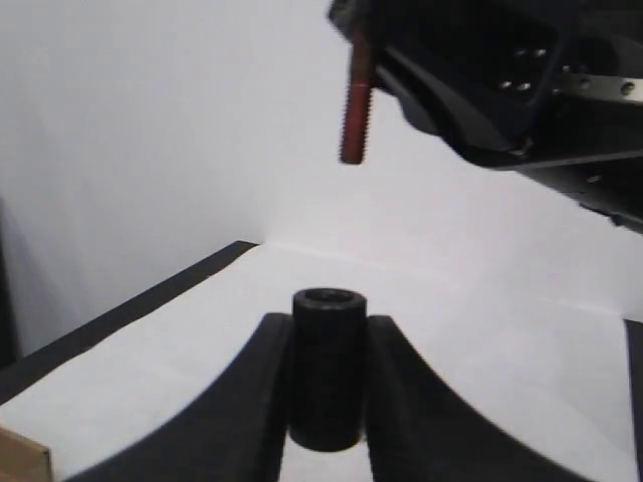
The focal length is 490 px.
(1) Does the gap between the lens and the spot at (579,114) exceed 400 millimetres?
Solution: Nope.
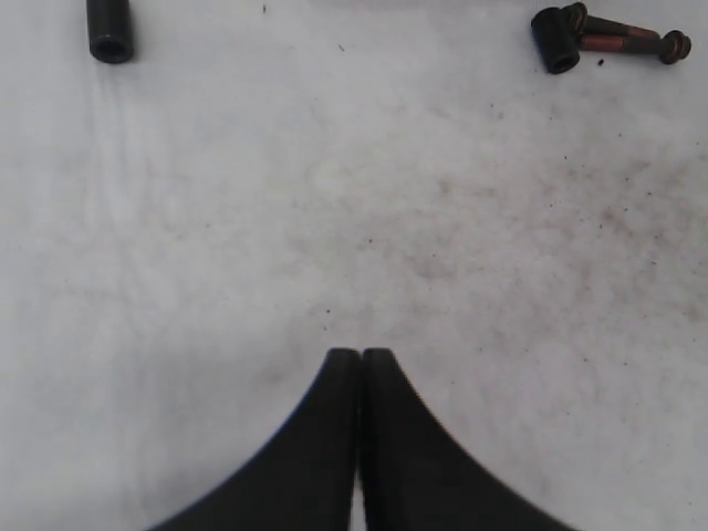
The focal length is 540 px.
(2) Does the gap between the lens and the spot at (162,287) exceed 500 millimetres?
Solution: Nope.
